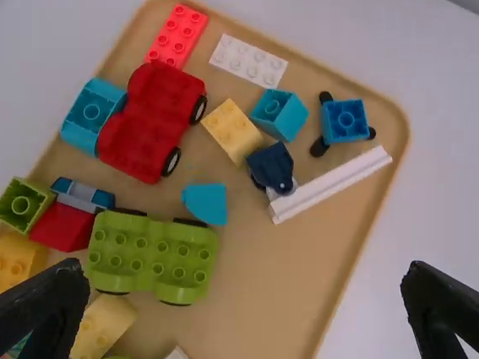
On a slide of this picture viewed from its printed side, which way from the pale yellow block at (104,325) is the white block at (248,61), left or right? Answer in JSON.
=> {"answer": "right"}
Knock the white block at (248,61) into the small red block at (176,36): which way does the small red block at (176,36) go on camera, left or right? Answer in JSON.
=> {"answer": "left"}
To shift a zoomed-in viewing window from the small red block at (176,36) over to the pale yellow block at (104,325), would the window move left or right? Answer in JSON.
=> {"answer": "left"}
